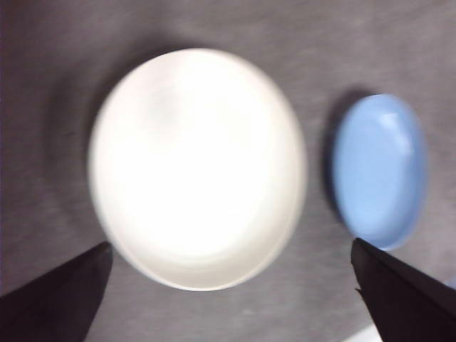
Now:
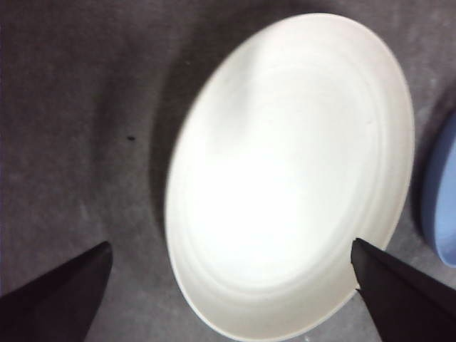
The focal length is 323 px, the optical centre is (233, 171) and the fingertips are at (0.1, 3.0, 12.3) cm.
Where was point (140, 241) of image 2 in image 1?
[80, 207]
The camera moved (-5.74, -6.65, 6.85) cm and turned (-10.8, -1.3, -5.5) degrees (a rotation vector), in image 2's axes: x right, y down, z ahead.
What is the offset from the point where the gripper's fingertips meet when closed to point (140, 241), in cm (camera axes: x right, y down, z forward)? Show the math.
Match in image 1: (80, 207)
Lens distortion: small
With the camera's turn undone = (80, 207) rotated by (10.8, 1.3, 5.5) degrees = (89, 132)
Parallax in y = 132 − 241 = -109 px
Pixels from centre = 132 − 171 = -39 px
Depth = (focal length × move down − pixels from centre × move ahead) ÷ parallax = (323 × (-6.65) − (-39) × 6.85) ÷ (-109) = (-2147.95 − (-267.15)) ÷ (-109) = -1880.8 ÷ (-109) = 17.3 cm
Right of the camera = (x − centre x) × depth ÷ focal length = (140 − 233) × 17.3 ÷ 323 = -5.0 cm
Down from the camera = (y − centre y) × depth ÷ focal length = (241 − 171) × 17.3 ÷ 323 = 3.7 cm
From the fingertips = (right, down, depth) − fingertips = (-5.0, 3.7, 17.3) − (0.1, 3.0, 12.3) = (-5.1, 0.7, 5.0) cm
Between the fingers? no
